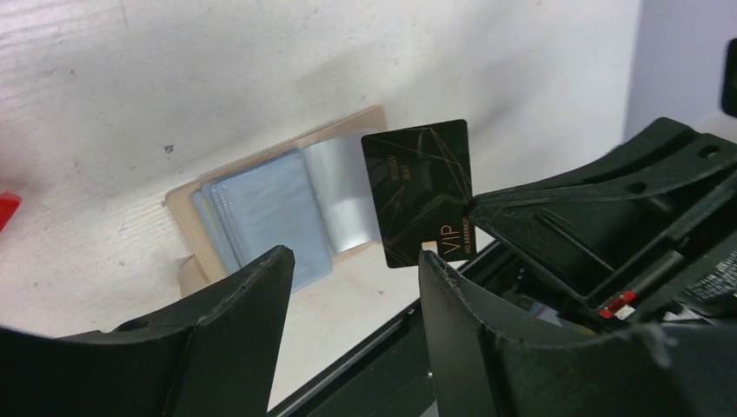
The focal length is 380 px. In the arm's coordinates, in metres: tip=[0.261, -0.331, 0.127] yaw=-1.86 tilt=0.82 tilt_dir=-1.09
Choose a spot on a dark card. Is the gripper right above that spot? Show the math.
Dark card: pixel (418, 164)
Where the gripper would land: (252, 192)
Gap right in the picture ≈ 0.065 m
Gap up in the picture ≈ 0.023 m
Picture right, in the arm's axes = (cos(yaw), sin(yaw)) = (cos(-1.86), sin(-1.86)) = (-0.285, -0.958)
Picture up, in the arm's axes = (-sin(yaw), cos(yaw)) = (0.958, -0.285)
Move = gap right · picture right + gap up · picture up = 0.065 · (-0.285, -0.958) + 0.023 · (0.958, -0.285) = (0.004, -0.069) m
New position = tip + move = (0.261, -0.331) + (0.004, -0.069) = (0.265, -0.400) m
Length of the move = √(0.004² + (-0.069)²) = 0.069 m
Lined up (within 0.02 m)? 0.069 ≥ 0.02, so no
